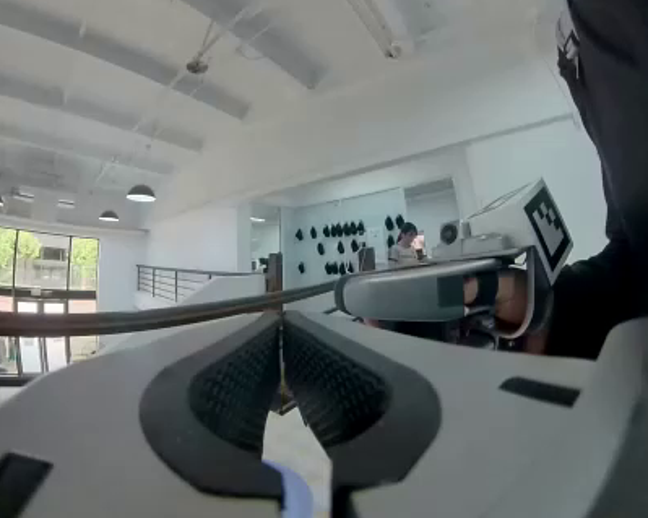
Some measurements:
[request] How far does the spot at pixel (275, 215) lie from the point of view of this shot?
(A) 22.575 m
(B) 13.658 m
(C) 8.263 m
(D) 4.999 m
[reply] D
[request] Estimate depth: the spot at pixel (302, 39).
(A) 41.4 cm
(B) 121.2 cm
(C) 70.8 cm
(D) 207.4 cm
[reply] D
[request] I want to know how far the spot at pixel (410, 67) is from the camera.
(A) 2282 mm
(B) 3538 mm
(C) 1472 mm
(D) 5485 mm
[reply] A
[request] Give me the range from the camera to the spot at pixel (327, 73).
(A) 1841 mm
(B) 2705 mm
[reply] B
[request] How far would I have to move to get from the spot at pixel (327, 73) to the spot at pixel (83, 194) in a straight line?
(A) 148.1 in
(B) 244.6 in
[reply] B
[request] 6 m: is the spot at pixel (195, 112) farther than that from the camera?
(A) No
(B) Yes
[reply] A
